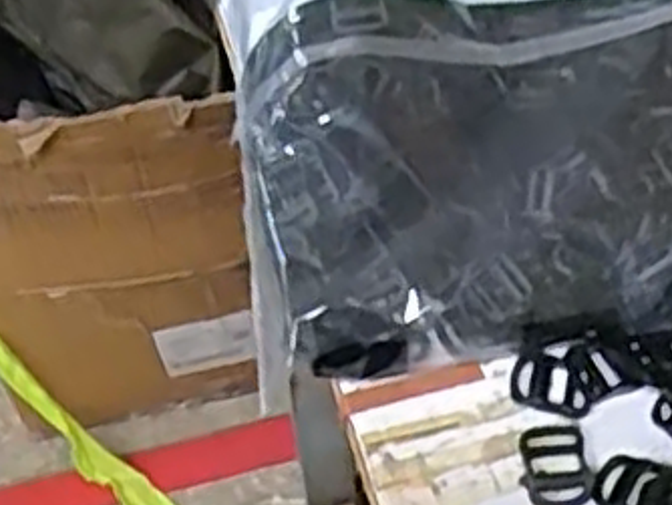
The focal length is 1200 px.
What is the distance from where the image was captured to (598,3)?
584mm

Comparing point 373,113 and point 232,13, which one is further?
point 232,13

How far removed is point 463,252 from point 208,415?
0.878 m

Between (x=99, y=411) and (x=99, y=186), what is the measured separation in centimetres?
41.0

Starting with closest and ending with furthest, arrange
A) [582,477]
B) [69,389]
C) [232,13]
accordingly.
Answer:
[582,477], [232,13], [69,389]

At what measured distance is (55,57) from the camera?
1085 millimetres

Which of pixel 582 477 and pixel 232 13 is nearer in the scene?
pixel 582 477

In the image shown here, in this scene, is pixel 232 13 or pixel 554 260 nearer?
pixel 554 260

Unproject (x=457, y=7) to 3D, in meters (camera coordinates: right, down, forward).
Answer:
(0.057, -0.114, 0.572)

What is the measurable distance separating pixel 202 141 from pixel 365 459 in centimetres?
49.5

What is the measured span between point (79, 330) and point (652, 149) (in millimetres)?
741

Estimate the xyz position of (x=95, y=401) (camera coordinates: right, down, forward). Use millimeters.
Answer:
(-258, 161, 1296)

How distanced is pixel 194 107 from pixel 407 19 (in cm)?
37.8

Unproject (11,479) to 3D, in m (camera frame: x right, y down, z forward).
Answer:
(-0.354, 0.248, 1.311)

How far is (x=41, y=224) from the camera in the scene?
1018 mm

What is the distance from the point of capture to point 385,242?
522 mm

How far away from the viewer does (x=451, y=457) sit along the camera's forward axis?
499 millimetres

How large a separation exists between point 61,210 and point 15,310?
16.2 centimetres

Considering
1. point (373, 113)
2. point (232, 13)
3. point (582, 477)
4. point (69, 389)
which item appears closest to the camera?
point (582, 477)

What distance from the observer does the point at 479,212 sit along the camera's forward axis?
0.528 metres

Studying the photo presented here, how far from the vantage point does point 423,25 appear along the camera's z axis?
0.575 meters

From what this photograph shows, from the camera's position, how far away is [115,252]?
41.50 inches

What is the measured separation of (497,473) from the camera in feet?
1.618
